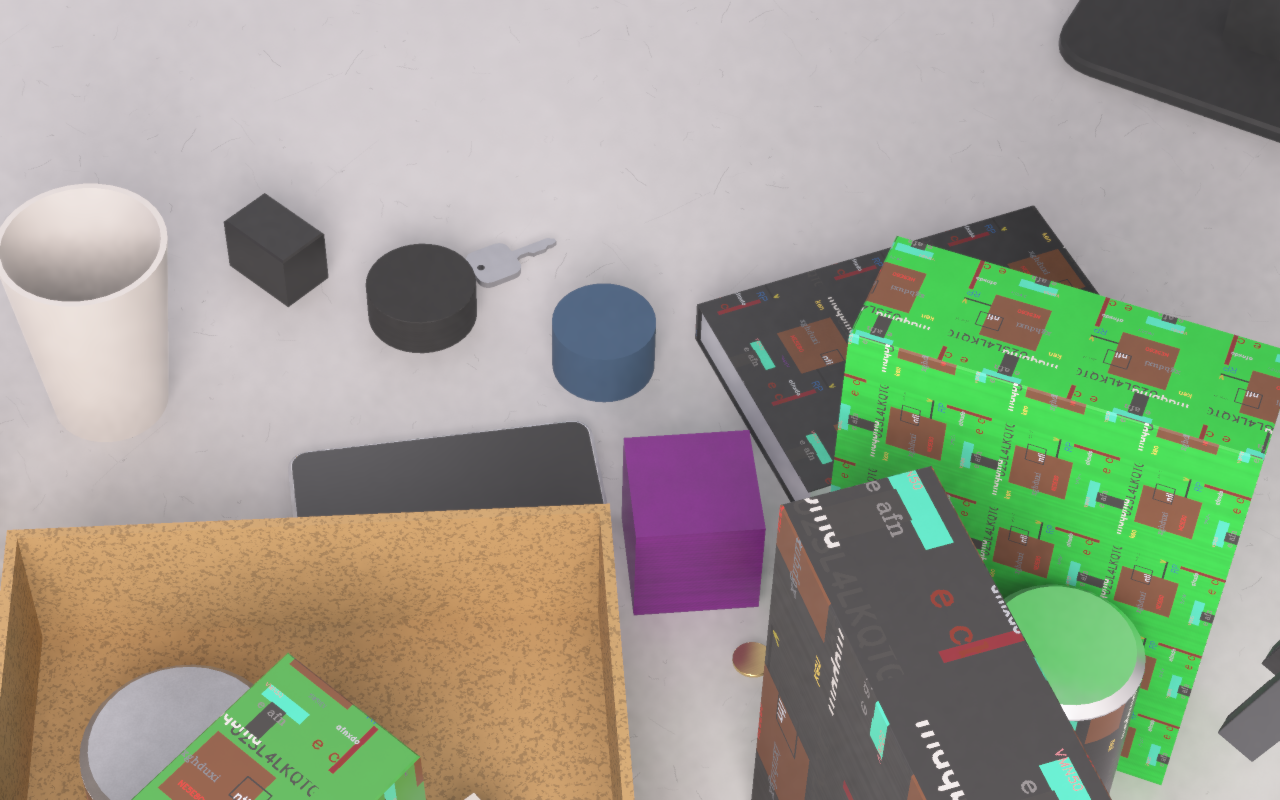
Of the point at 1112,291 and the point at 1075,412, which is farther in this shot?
the point at 1112,291

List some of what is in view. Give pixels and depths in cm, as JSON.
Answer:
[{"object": "block", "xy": [276, 249], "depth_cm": 129.2}, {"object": "coin", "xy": [749, 659], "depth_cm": 117.3}]

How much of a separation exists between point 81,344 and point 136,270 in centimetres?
6.6

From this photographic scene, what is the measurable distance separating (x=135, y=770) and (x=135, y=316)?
21.8cm

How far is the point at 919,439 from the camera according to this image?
1033 millimetres

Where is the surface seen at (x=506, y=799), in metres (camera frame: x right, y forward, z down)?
(-0.057, 1.121, 0.172)

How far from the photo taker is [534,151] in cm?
139.1

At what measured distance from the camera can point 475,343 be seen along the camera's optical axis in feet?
4.261

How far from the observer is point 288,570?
3.767 ft

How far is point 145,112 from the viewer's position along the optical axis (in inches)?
55.29

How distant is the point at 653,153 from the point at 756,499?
0.293m

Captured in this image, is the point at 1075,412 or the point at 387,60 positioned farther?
the point at 387,60

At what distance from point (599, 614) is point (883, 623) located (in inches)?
10.73

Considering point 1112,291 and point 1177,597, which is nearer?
point 1177,597

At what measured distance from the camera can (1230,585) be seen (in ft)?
3.965

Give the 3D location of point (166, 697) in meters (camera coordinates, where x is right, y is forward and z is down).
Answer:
(-0.202, 1.110, 0.127)

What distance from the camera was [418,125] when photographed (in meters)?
1.402

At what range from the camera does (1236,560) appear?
121.8 cm
